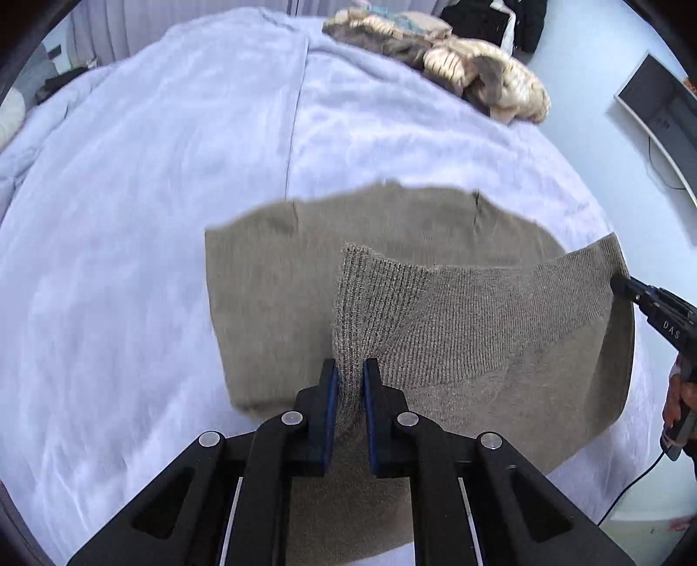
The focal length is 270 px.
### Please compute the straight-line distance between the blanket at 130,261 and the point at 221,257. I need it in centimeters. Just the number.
10.0

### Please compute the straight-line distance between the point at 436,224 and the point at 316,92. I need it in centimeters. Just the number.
32.3

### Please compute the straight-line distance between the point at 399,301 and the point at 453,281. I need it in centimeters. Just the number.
3.7

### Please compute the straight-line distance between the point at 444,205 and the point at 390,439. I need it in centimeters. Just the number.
28.4

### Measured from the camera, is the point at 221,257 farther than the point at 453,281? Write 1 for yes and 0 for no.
1

